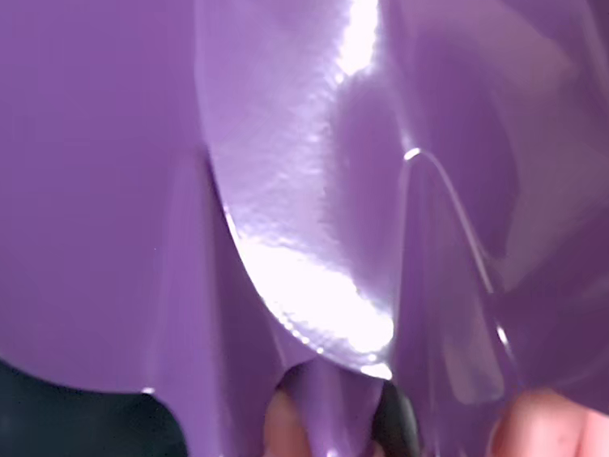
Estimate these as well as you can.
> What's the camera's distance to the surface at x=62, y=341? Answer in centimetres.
Roughly 10.5 cm.
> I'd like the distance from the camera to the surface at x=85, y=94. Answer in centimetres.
It's 8.9 cm away.
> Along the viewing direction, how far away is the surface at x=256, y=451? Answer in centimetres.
It's roughly 10.4 cm from the lens.
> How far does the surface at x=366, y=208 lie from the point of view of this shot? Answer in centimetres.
Around 7.9 cm.
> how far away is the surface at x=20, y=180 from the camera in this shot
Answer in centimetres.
I'd estimate 9.4 cm.
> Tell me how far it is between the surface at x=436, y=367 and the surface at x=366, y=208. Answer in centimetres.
Approximately 2.5 cm.
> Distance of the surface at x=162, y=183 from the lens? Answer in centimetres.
Roughly 9.4 cm from the viewpoint.
